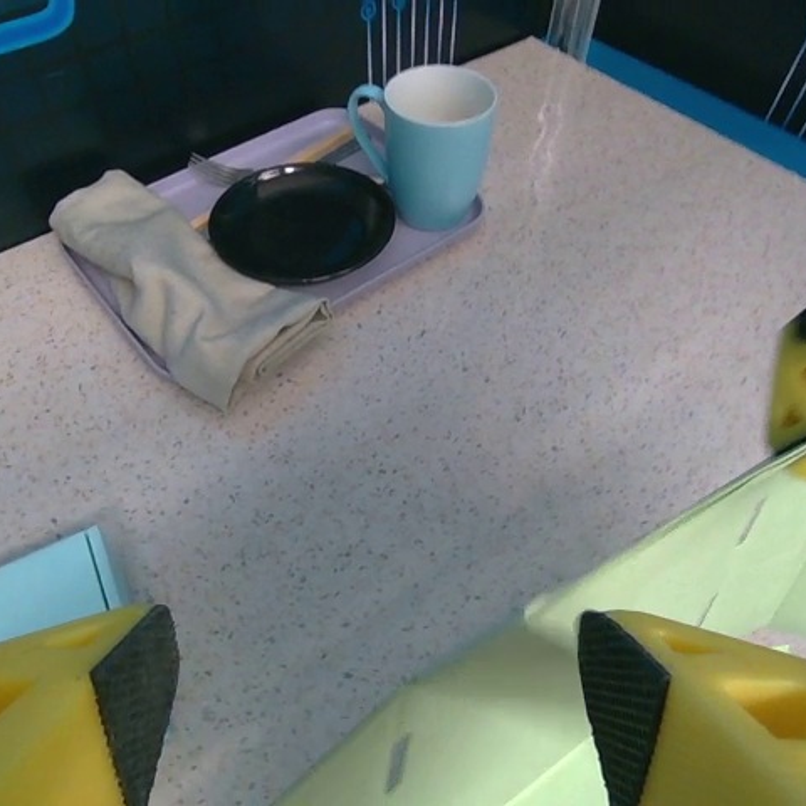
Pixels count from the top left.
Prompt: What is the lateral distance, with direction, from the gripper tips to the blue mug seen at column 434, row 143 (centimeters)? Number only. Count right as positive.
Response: 3.7

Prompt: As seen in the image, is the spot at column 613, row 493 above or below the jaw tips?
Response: above

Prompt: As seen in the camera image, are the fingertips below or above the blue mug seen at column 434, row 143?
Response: below

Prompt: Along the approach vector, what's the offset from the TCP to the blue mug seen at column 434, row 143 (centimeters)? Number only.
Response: 43.2

